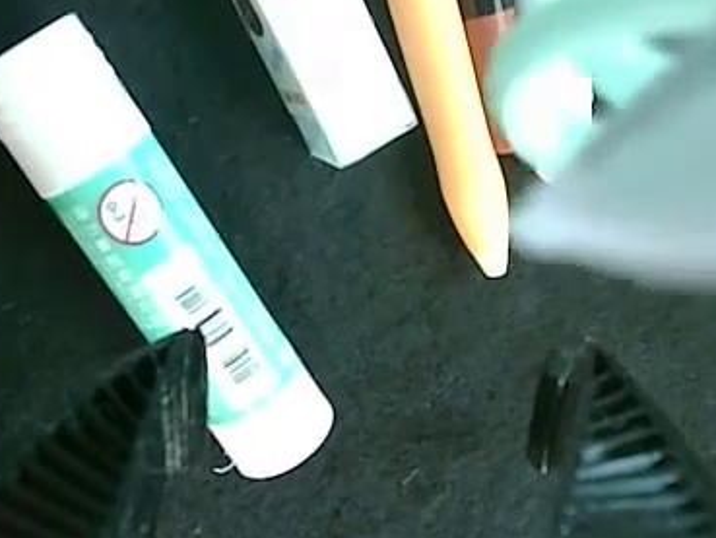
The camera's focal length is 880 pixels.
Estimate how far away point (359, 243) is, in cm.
17.4
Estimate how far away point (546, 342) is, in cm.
19.1
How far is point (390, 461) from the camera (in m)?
0.184
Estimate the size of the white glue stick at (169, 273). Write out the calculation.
True size ≈ 8.9 cm
Opposite edges: (17, 45), (297, 466)
Apparent size = √((297 - 17)² + (466 - 45)²) = 506 px
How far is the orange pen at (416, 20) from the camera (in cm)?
15.3
